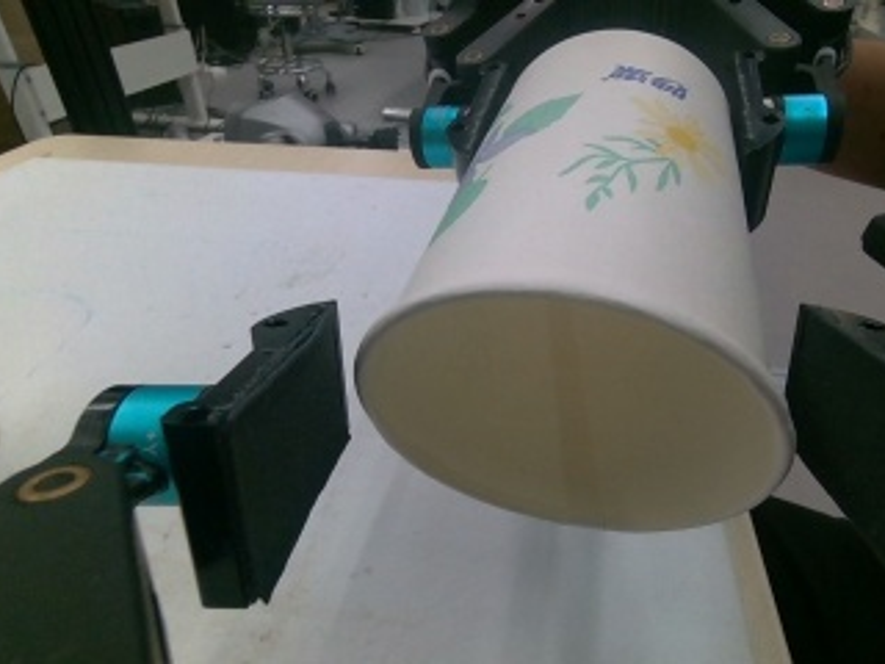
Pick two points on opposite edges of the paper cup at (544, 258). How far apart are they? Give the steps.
True size ≈ 8.7 cm
Opposite edges: (511, 91), (597, 526)
Size in the image = √((597 - 511)² + (526 - 91)²) = 443 px
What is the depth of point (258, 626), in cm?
17.9
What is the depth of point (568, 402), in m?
0.084
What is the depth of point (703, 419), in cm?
8.1
